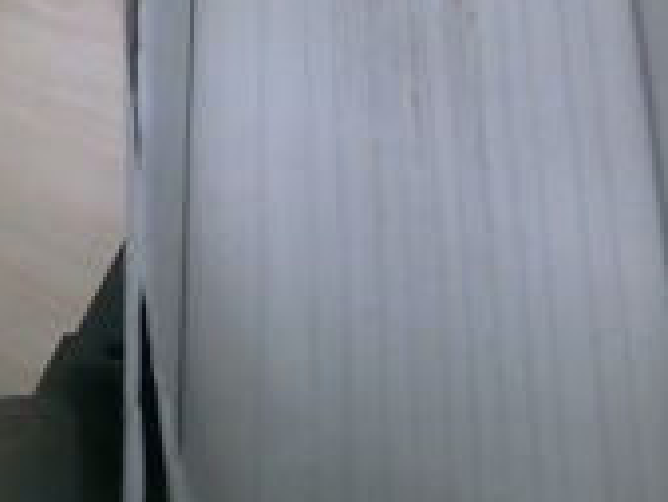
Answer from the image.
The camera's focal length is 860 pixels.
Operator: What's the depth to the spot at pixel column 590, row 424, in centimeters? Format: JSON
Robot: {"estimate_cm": 7.0}
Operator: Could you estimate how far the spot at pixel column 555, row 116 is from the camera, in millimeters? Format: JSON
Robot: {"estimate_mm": 76}
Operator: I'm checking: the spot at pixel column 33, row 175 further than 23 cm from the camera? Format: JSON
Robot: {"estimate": true}
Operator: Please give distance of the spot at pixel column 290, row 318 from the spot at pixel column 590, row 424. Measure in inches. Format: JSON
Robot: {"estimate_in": 1.0}
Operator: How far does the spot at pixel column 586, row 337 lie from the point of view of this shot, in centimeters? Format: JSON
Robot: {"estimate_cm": 7.2}
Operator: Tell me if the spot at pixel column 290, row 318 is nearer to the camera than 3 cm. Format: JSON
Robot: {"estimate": false}
